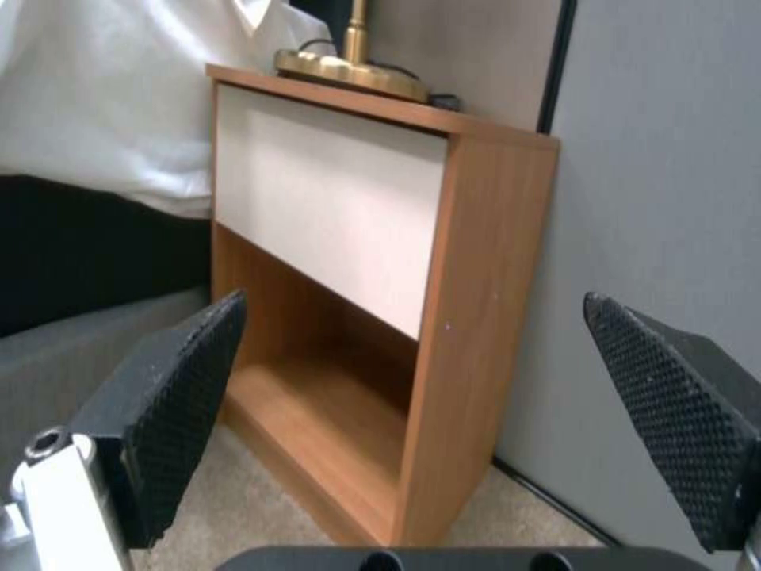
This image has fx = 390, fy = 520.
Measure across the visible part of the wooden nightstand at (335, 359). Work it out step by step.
Real size ≈ 44.7 cm
Opposite edges: (306, 509), (386, 98)
Apparent size = sqrt((386 - 306)^2 + (509 - 98)^2) = 419 px
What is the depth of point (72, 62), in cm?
38.9
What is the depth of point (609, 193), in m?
0.51
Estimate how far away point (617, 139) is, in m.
0.49
